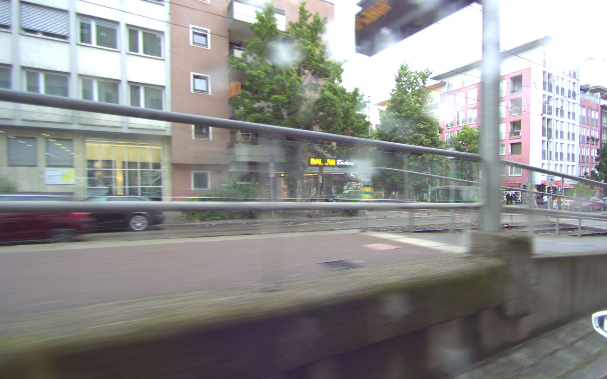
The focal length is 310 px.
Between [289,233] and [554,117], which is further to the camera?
[554,117]

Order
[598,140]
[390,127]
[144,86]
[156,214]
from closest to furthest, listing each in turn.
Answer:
1. [144,86]
2. [156,214]
3. [390,127]
4. [598,140]

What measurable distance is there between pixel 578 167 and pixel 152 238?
6252 centimetres

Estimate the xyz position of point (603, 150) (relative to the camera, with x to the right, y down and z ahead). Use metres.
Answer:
(42.40, -5.61, 44.32)

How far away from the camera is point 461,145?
530 centimetres

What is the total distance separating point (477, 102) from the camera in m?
2.84

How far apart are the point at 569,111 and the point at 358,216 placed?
5808cm

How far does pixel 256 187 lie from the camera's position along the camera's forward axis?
5.98 feet

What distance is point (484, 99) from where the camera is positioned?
285cm

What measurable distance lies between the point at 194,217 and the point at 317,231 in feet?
42.0

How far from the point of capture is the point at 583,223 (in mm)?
16777

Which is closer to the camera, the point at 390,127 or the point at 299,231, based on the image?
the point at 299,231

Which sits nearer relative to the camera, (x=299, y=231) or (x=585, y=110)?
(x=299, y=231)

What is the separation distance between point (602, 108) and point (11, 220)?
7607 centimetres

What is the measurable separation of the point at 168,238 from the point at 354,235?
688cm

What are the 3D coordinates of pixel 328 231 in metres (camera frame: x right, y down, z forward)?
(0.29, 0.50, 4.09)

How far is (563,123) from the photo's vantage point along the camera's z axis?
44.8 meters

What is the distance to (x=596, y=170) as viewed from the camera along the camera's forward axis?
44.4 meters

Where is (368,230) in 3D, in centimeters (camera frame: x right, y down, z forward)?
(87, 51, 430)

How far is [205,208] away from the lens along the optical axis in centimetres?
1583

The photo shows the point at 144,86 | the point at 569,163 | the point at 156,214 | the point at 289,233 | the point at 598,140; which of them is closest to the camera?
the point at 144,86

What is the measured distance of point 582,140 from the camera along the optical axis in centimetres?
4929

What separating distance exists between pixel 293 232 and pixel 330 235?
499 millimetres
